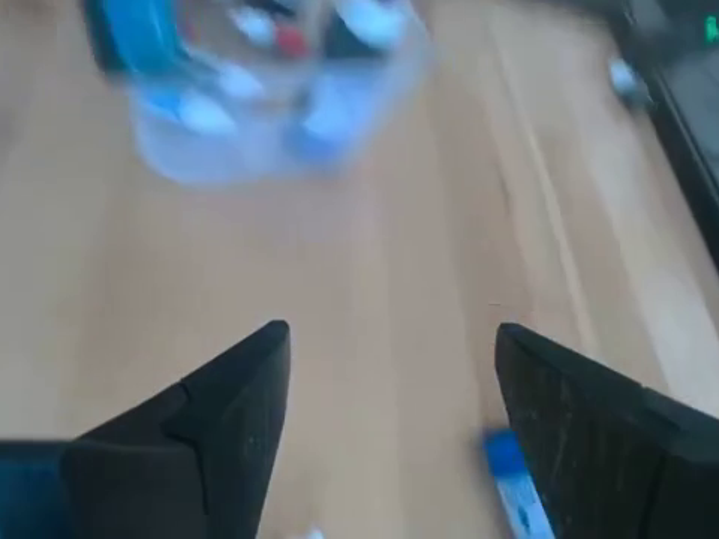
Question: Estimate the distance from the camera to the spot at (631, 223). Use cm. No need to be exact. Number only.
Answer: 37

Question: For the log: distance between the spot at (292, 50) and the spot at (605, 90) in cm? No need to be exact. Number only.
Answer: 31

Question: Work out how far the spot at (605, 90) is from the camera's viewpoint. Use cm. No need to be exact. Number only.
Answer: 45

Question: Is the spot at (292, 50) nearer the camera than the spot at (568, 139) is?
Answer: yep

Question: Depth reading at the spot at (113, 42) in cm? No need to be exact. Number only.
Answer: 26

